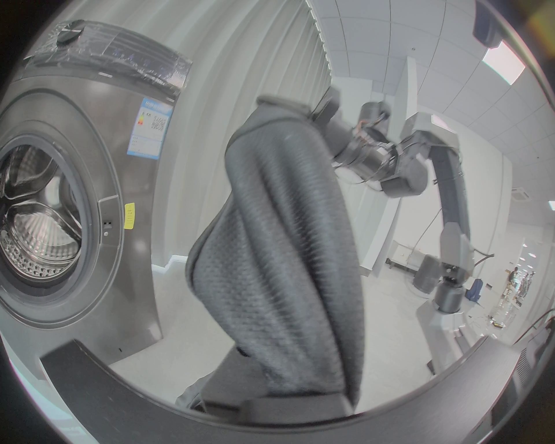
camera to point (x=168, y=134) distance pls I'd say 22.1 in.
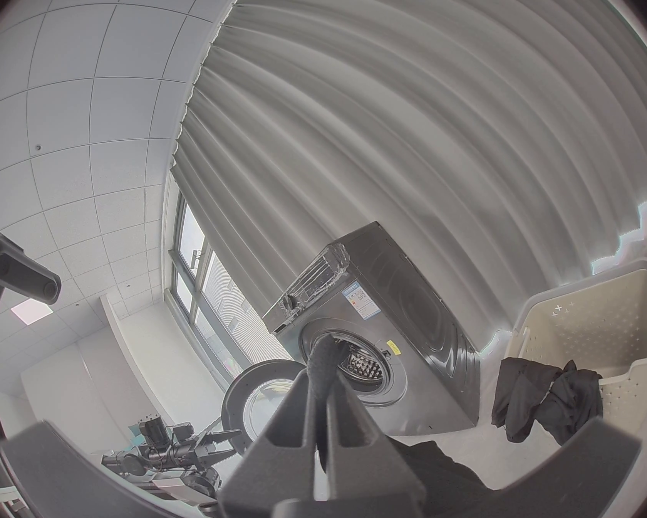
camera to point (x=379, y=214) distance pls I'd say 34.3 in.
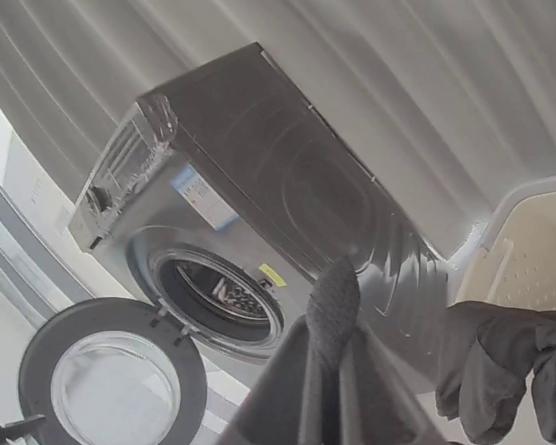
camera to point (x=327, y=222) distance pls I'd say 25.6 in.
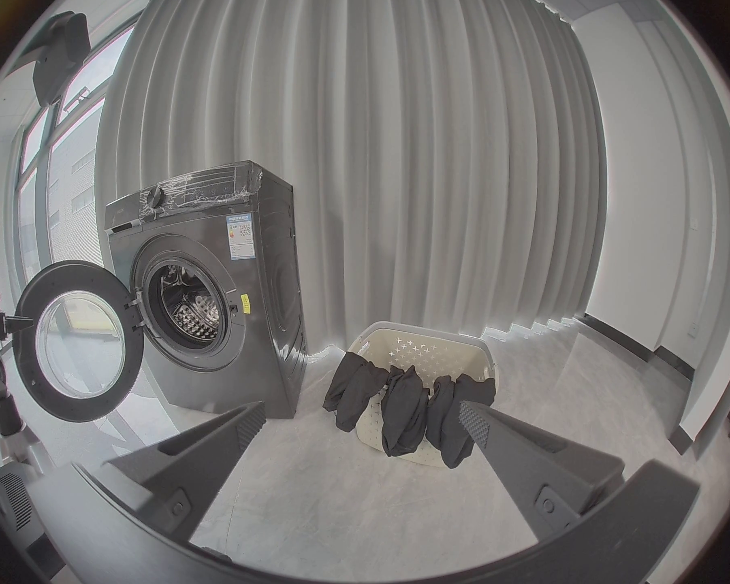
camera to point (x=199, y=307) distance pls I'd say 30.3 in.
